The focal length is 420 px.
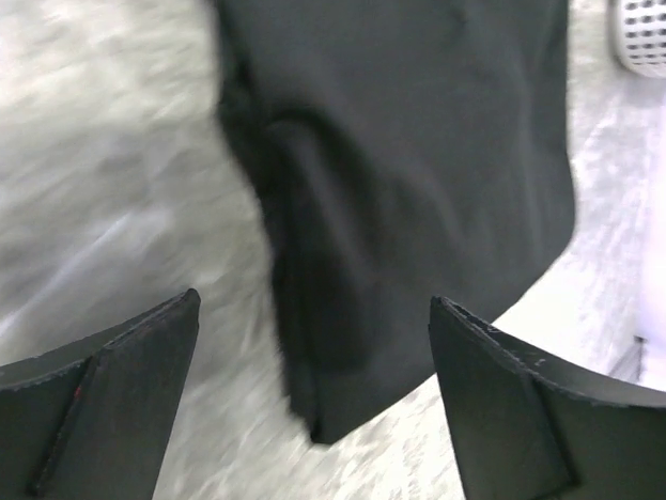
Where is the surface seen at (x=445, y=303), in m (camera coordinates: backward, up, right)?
(-0.133, -0.017, 0.036)

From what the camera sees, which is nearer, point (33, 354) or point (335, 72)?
point (33, 354)

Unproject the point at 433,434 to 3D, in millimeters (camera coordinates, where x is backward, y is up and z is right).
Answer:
(-276, -123, 67)

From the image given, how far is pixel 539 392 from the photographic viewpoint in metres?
0.071

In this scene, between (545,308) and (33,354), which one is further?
(545,308)

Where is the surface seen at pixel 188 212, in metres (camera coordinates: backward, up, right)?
(-0.147, 0.013, -0.051)

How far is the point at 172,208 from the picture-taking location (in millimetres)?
143

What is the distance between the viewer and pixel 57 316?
12.4 centimetres

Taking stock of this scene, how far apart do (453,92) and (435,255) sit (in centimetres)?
7.5

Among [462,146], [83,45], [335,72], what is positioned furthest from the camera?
[462,146]

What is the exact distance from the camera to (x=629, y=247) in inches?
20.28

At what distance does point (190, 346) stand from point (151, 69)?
0.299 feet

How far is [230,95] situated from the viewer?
0.138 metres

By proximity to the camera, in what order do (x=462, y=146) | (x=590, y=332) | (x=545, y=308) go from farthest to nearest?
1. (x=590, y=332)
2. (x=545, y=308)
3. (x=462, y=146)

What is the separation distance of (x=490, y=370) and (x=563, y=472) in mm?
29

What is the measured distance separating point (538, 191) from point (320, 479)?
0.202 m

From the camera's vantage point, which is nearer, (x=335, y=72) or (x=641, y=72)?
(x=335, y=72)

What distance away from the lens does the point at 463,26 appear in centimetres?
19.2

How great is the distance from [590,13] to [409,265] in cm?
31.3

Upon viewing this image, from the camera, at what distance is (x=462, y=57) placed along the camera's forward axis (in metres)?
0.193

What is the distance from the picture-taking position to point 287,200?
5.68 inches

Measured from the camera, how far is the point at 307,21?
137mm

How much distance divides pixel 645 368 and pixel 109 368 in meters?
0.768
